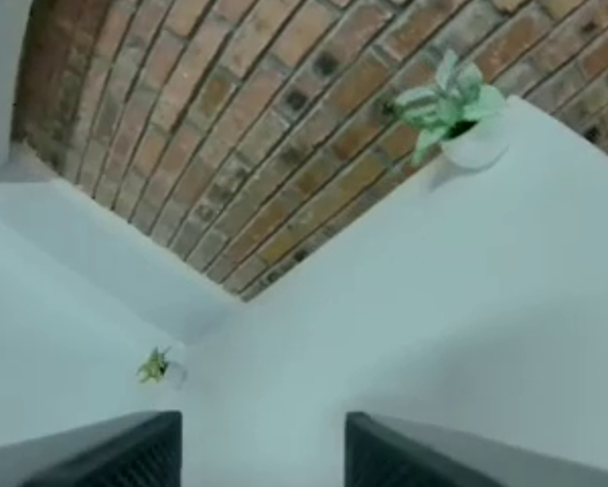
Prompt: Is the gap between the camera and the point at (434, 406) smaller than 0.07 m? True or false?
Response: false

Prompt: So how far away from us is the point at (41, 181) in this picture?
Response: about 611 mm

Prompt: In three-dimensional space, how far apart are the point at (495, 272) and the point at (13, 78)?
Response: about 838 mm

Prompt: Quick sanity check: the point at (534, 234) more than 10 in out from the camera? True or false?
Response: false

